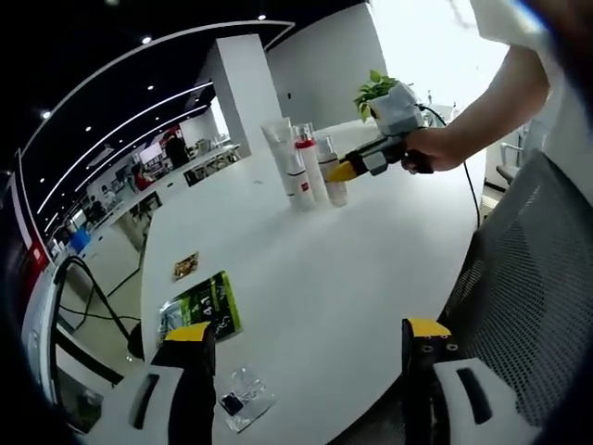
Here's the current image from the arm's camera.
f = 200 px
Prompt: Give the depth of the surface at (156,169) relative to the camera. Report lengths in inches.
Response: About 144.8 inches from the camera.

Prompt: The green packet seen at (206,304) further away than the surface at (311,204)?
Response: no

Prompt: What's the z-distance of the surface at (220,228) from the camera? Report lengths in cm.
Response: The surface at (220,228) sits about 42.0 centimeters away.

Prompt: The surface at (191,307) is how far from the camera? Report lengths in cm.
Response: The depth is 24.2 centimeters.

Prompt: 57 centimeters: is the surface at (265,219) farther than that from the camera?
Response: no

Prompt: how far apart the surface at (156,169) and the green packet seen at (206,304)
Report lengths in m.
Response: Close to 5.275 meters.

